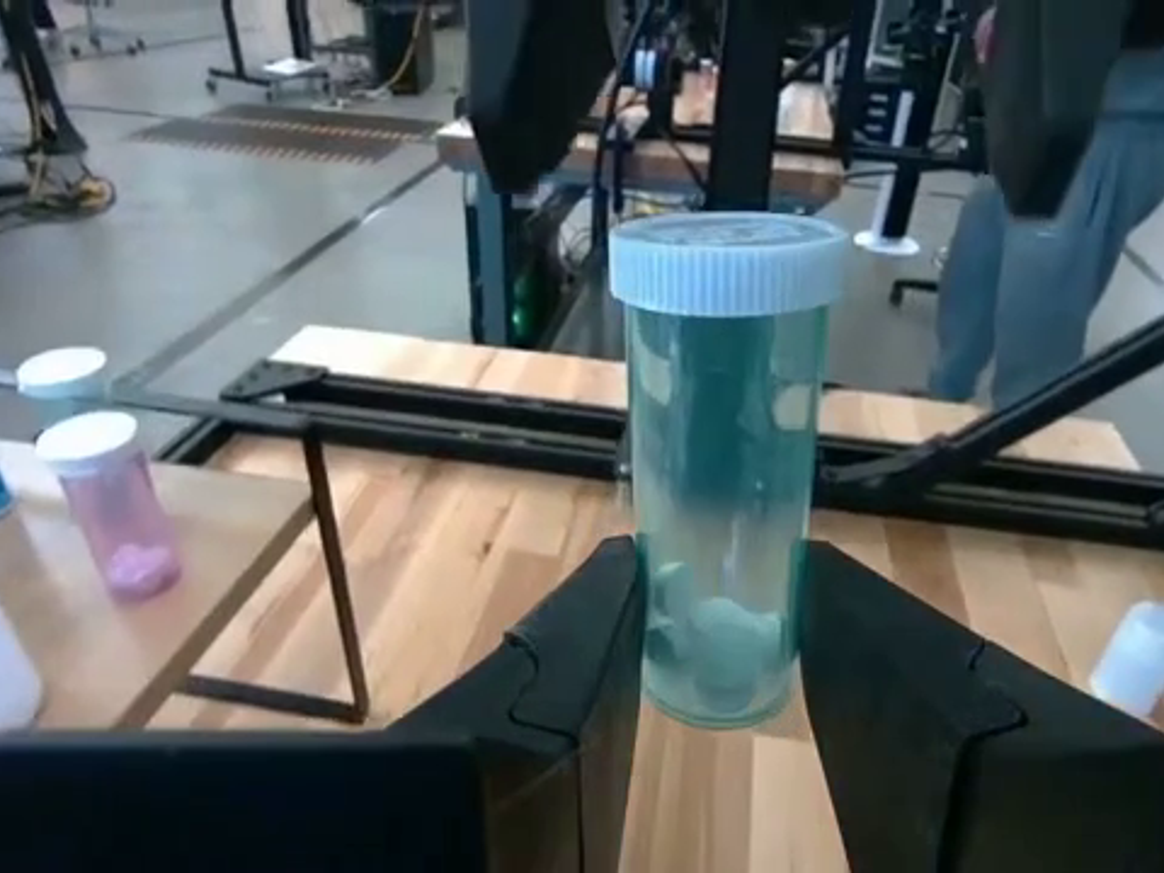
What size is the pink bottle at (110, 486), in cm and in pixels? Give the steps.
Physical span ~ 6.5 cm
Edges: (75, 415), (162, 588)
Span in the image = sqrt((162 - 75)**2 + (588 - 415)**2) = 194 px
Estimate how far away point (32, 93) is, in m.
3.496
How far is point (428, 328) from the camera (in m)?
2.496
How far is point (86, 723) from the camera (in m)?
0.226
